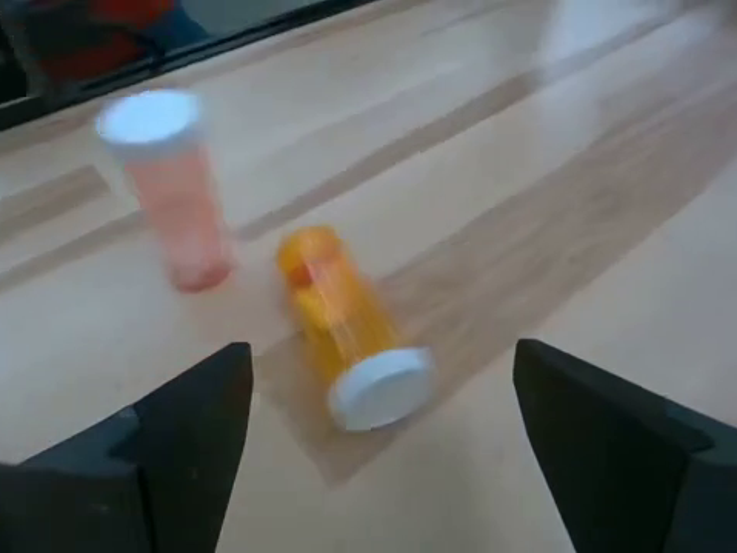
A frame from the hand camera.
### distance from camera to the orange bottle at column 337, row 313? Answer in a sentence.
In this image, the depth of the orange bottle at column 337, row 313 is roughly 0.141 m.

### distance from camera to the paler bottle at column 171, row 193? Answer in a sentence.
In this image, the depth of the paler bottle at column 171, row 193 is roughly 0.135 m.

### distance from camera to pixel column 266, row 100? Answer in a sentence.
In this image, the depth of pixel column 266, row 100 is roughly 0.254 m.

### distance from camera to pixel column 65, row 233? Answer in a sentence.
In this image, the depth of pixel column 65, row 233 is roughly 0.186 m.

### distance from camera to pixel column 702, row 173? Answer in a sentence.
In this image, the depth of pixel column 702, row 173 is roughly 0.228 m.

